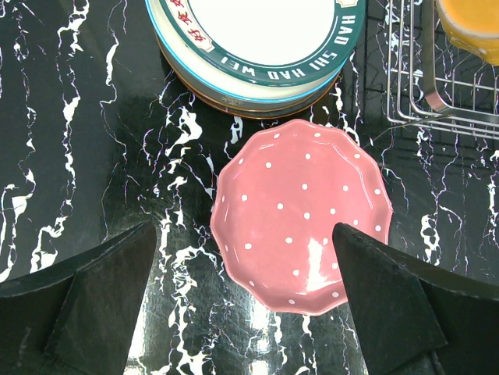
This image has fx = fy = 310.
Question: how far is the hand from the pink dotted plate at [300, 179] at the finger tips
Report lengths in millimetres.
Answer: 186

Question: Do you need to move left to be aligned with the dish rack at [453, 98]? (yes/no)
Answer: no

Question: From fingertips to the top plate at [281, 43], what's the distance in millimetres?
Answer: 209

Question: How much reach is still needed along the approach axis to get level with the dish rack at [453, 98] in millimetres?
Answer: 273

